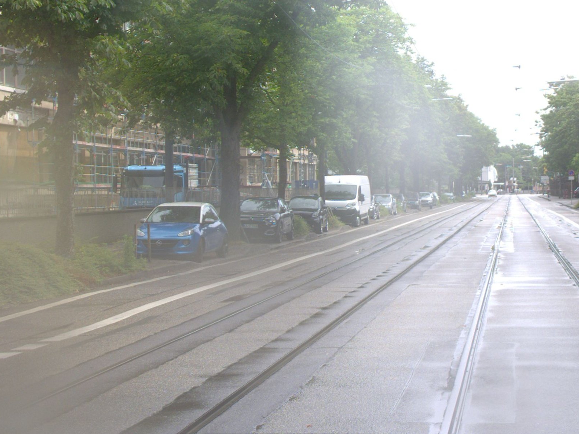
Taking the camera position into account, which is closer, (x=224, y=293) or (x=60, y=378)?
(x=60, y=378)

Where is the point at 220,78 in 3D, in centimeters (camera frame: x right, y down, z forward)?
(-178, -354, 3189)

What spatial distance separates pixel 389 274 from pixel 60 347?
10886 millimetres

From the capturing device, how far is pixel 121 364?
11.2 metres

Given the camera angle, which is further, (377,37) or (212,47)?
(377,37)

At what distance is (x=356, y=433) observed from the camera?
784cm

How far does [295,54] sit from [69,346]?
2431cm

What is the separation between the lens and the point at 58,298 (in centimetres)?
1980

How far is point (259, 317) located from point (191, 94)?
2081 cm

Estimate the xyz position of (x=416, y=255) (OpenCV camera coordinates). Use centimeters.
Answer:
(306, 91, 2988)

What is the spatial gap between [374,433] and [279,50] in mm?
28734

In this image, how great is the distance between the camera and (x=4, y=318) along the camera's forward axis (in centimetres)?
1767

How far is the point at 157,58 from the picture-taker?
32555 mm

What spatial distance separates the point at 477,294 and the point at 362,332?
5080mm

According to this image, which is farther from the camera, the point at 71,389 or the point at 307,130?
the point at 307,130

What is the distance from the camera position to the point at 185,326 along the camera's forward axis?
48.3 ft

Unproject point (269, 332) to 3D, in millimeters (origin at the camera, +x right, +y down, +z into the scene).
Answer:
(-218, 1265, 13623)

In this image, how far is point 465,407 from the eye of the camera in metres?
8.66

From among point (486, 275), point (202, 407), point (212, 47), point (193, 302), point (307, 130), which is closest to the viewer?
point (202, 407)

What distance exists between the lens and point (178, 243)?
98.3 ft

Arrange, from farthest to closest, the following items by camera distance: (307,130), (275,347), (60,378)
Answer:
(307,130) → (275,347) → (60,378)

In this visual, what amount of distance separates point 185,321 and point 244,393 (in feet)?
19.5

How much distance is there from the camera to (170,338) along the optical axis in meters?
13.3
